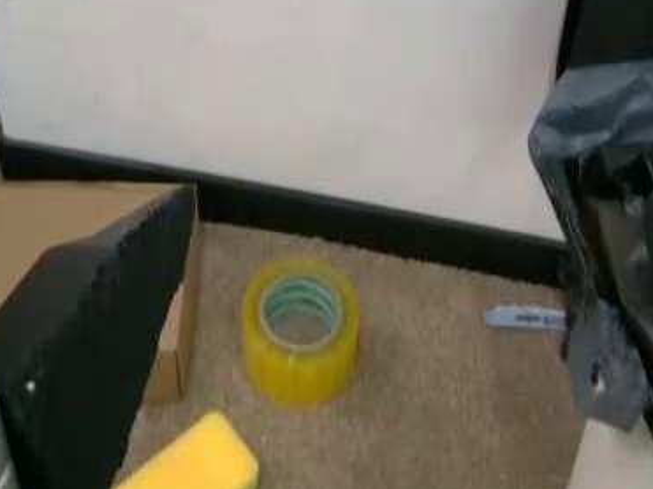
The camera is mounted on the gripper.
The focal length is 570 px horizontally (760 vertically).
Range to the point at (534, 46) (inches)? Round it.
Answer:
The camera is 23 inches from the point at (534, 46).
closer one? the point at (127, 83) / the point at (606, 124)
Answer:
Pretty sure it's the point at (606, 124).
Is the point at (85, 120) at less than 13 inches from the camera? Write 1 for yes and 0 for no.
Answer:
0
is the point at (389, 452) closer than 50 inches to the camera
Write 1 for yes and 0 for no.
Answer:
1
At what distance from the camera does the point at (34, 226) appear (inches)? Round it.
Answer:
It's about 24 inches away.
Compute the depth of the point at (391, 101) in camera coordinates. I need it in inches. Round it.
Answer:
Depth: 25 inches.
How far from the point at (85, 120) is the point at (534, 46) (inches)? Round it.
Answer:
About 20 inches.
